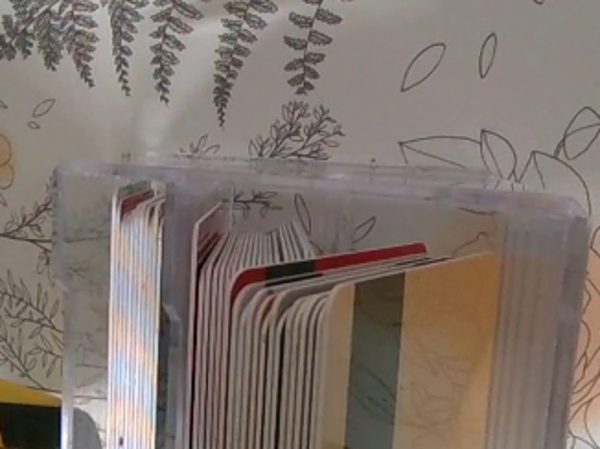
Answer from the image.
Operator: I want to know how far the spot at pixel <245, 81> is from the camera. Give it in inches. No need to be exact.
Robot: 7in
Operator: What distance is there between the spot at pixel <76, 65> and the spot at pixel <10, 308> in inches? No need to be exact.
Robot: 3in
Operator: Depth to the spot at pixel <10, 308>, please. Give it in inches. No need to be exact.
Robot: 8in
